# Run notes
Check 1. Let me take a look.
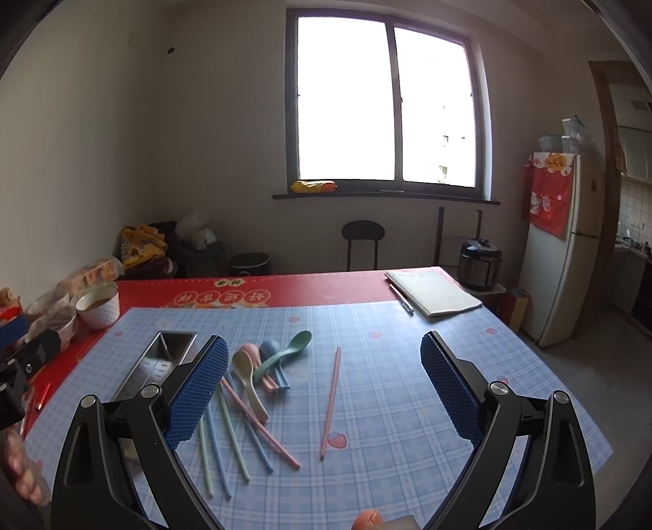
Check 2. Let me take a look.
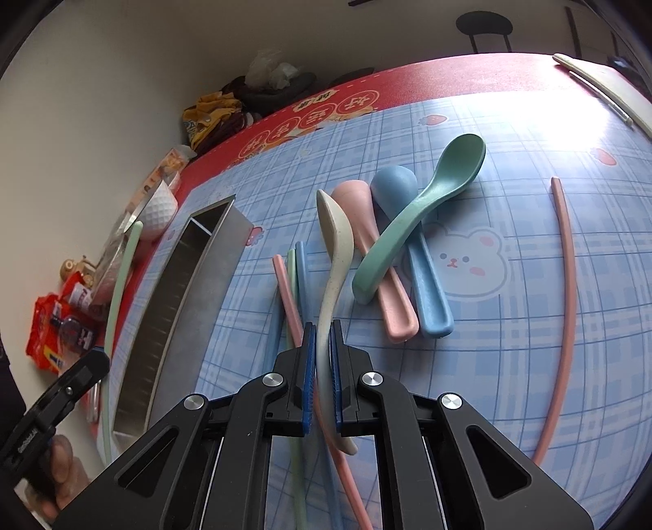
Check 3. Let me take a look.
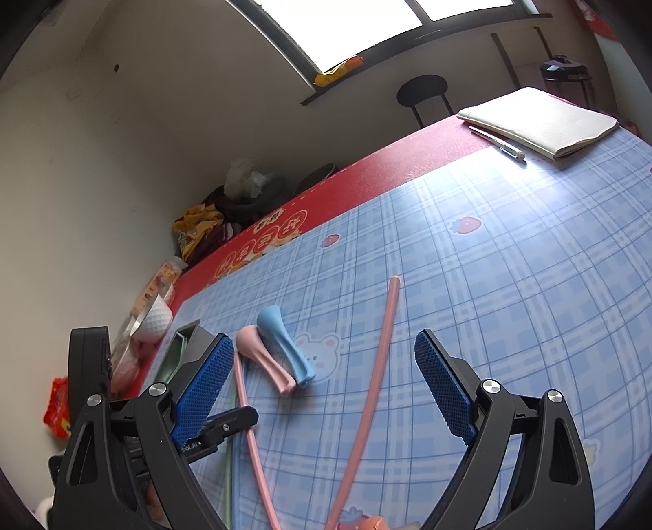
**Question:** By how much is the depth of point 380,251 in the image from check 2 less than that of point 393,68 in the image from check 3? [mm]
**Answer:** 677 mm.

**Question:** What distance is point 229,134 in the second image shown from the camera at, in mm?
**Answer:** 725 mm.

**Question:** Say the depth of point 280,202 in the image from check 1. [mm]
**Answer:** 1391 mm.

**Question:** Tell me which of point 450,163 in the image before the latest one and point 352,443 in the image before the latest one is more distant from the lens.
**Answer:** Point 450,163 in the image before the latest one.

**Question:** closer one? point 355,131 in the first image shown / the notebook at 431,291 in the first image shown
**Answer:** The notebook at 431,291 in the first image shown.

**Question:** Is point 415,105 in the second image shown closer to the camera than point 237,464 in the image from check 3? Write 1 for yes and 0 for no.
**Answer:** 0

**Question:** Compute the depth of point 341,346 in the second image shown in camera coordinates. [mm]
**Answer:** 96 mm.

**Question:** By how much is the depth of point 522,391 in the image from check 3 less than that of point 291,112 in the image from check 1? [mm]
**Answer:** 1186 mm.

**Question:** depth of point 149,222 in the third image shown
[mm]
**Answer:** 983 mm.

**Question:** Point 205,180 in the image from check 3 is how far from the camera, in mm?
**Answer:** 1331 mm.

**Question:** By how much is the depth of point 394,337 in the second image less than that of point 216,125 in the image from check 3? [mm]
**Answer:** 999 mm.

